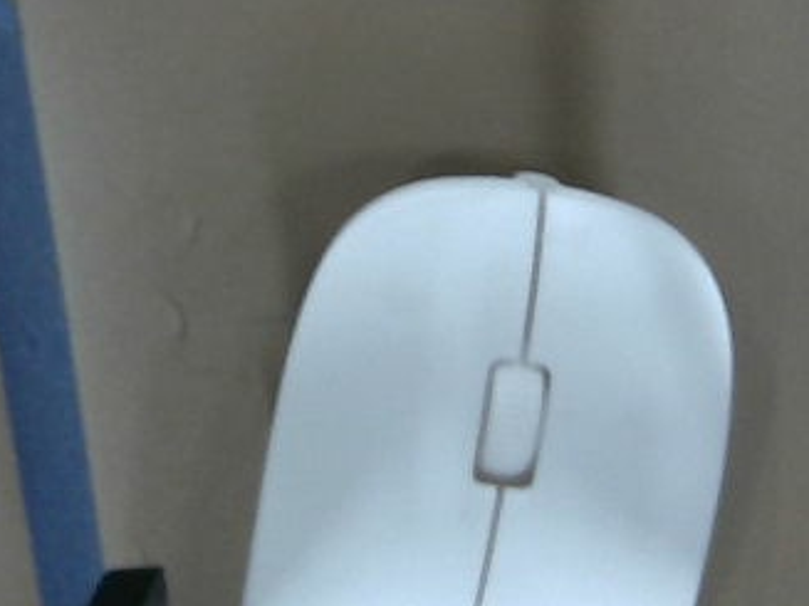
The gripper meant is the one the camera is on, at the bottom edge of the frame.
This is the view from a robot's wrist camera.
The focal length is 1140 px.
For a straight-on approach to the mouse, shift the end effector 5 millimetres left and 19 millimetres up.
